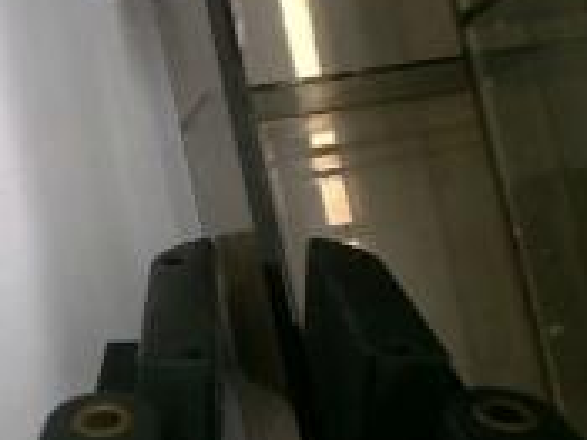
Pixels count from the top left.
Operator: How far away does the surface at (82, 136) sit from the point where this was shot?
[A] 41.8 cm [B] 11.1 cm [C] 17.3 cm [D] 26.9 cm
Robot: B
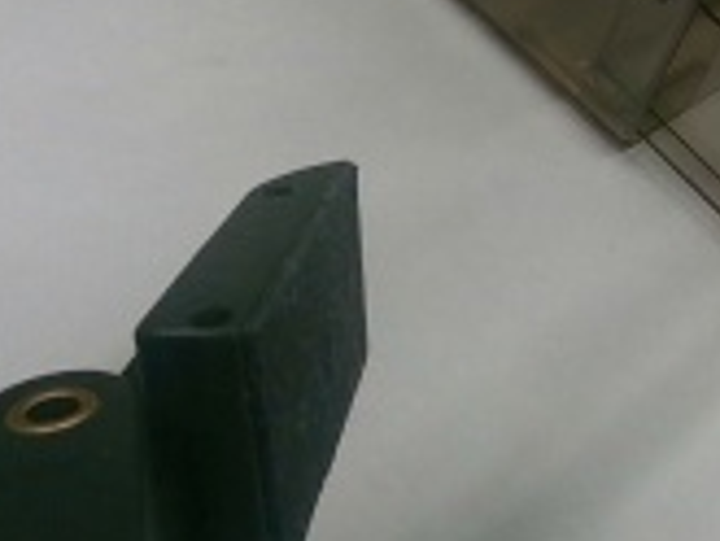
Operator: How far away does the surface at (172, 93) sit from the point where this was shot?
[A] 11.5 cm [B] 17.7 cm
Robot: B
